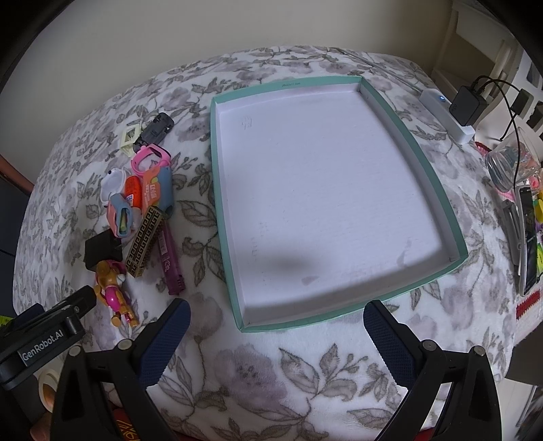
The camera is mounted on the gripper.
Input: Which is more close to camera, pixel (280, 88) or pixel (355, 68)?
Output: Looks like pixel (280, 88).
Input: Which is more close to camera, pixel (171, 384) or pixel (337, 126)?
Output: Looks like pixel (171, 384).
Input: Pixel (204, 328) — depth? (Unit: inches)
Output: I'd say 6.9 inches.
Input: Checking: how far is pixel (331, 221) from my camera right now? (Unit: inches)
Output: 7.5 inches, roughly.
Input: I want to know how far pixel (146, 213) is from the camera. (Unit: inches)
Output: Around 7.1 inches.
Input: Taking depth into account, what's the distance between pixel (171, 384) and pixel (337, 126)? (Unit: inches)
Output: Just about 13.8 inches.
